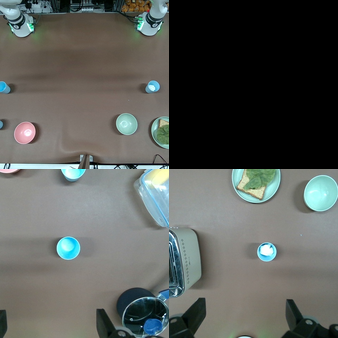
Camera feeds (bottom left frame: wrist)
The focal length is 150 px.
Does the ray from the fingers go within 30 millimetres of the sky-blue cup seen at column 68, row 247?

No

Would the sky-blue cup seen at column 68, row 247 remain out ahead of the end effector after it moves 600 millimetres forward?

No

